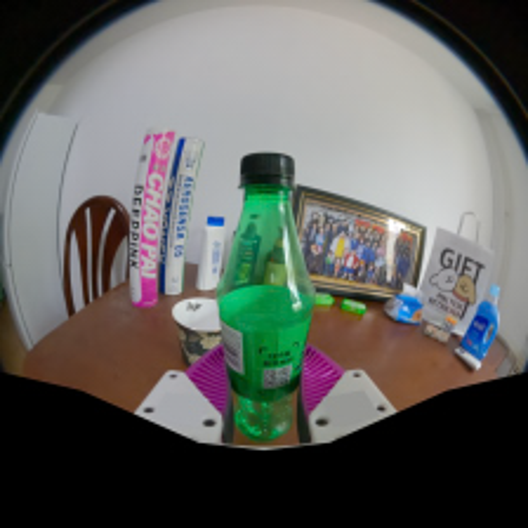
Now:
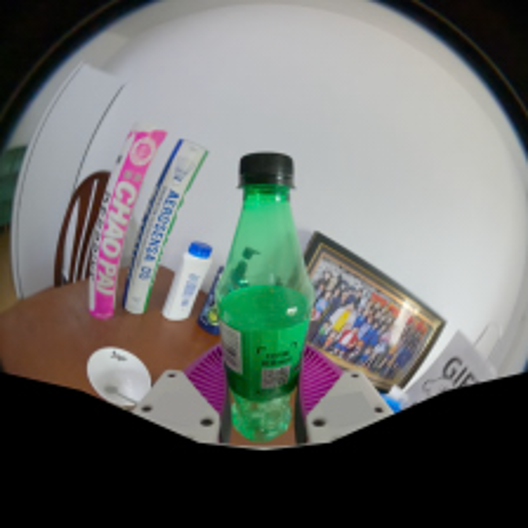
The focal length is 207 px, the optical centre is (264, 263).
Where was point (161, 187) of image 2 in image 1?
[177, 176]
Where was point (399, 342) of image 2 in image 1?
[394, 254]
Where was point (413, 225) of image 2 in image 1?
[368, 159]
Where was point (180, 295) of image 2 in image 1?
[210, 264]
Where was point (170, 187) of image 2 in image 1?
[185, 173]
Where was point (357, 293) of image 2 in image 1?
[343, 223]
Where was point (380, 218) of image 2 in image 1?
[340, 161]
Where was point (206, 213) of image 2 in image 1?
[201, 200]
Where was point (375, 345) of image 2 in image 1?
[375, 260]
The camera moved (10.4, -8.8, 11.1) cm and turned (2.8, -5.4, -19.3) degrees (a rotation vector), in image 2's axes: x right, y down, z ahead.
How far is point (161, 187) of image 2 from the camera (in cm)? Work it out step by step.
Same point in image 1: (177, 176)
Lens distortion: too large to triangulate
Estimated depth ≈ 32.8 cm
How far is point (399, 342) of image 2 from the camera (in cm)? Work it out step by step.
Same point in image 1: (394, 254)
Lens distortion: too large to triangulate
Estimated depth ≈ 54.4 cm
